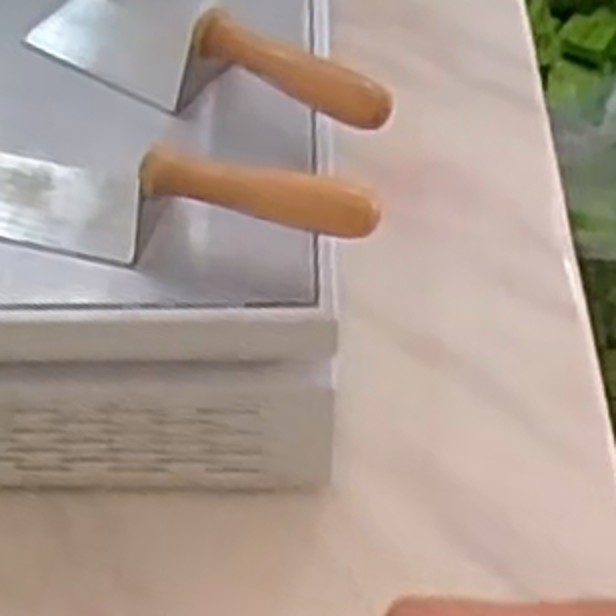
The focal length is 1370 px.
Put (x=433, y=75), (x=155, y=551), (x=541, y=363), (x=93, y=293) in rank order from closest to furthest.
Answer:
(x=93, y=293)
(x=155, y=551)
(x=541, y=363)
(x=433, y=75)

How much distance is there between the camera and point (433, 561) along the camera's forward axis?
65.6 cm

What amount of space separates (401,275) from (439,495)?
0.132 metres

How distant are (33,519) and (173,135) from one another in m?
0.194

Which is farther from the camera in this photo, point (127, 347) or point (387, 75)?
point (387, 75)

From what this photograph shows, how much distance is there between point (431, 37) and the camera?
0.879m

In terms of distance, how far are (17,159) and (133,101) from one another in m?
0.064

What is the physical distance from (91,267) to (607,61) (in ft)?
3.403

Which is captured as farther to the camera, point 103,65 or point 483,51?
point 483,51

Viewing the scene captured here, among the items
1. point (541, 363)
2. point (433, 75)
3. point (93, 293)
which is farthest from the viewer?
point (433, 75)

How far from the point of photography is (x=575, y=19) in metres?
1.499

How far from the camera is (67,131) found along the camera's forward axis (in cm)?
62.6

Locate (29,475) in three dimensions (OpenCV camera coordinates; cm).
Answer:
(-13.1, 7.8, 64.2)

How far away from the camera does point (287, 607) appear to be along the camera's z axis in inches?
25.05

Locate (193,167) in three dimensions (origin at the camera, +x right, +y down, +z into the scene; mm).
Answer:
(-46, -57, 546)

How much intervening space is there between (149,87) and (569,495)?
281 mm

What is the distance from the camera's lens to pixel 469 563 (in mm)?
656

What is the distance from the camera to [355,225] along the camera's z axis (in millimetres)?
543

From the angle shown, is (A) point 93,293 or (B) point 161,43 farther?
(B) point 161,43

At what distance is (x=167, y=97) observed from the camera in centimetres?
63.4

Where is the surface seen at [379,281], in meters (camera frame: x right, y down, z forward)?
(0.038, -0.015, 0.745)

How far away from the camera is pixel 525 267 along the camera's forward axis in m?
0.755

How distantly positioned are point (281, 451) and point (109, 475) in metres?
0.084
